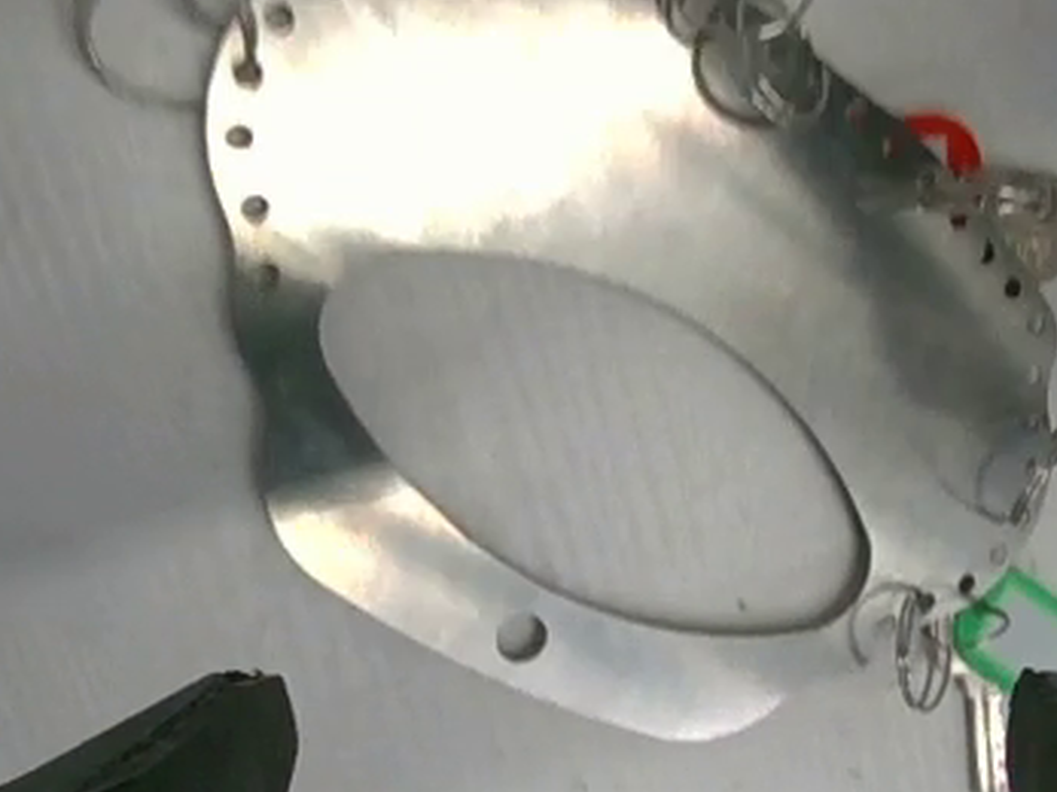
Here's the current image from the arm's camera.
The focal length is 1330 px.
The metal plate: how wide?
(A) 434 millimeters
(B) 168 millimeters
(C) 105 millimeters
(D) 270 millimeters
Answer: C
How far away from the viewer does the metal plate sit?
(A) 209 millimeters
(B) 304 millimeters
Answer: A
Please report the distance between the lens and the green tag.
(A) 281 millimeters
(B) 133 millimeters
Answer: A
